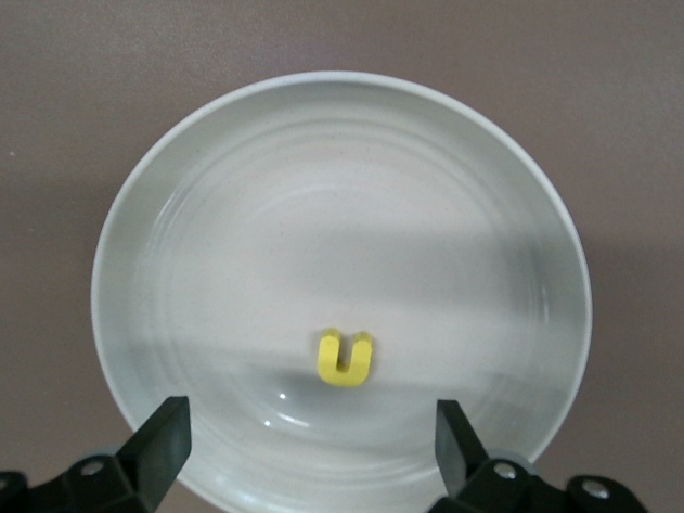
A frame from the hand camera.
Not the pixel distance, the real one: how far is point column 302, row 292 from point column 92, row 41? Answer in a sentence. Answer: The direct distance between point column 302, row 292 and point column 92, row 41 works out to 0.135 m.
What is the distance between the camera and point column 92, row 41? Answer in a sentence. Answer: In camera coordinates, point column 92, row 41 has a depth of 0.171 m.
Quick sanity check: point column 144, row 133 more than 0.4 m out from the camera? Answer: nope
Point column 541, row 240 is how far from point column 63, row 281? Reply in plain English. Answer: Straight-line distance, point column 63, row 281 to point column 541, row 240: 0.211 m.
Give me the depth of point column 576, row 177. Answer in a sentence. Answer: From where the picture was taken, point column 576, row 177 is about 0.171 m away.
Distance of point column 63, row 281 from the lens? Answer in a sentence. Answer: Point column 63, row 281 lies at roughly 0.197 m from the camera.
